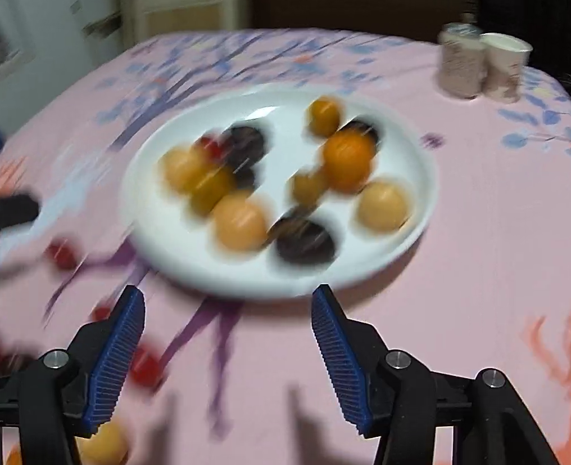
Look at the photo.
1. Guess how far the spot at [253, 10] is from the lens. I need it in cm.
117.8 centimeters.
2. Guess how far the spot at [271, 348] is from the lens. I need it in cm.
20.9 centimeters.
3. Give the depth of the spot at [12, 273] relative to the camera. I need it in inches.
9.6 inches.
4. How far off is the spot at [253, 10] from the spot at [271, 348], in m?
1.362 meters.
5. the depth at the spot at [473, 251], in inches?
9.6 inches.
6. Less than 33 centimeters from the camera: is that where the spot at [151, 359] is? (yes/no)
Yes.
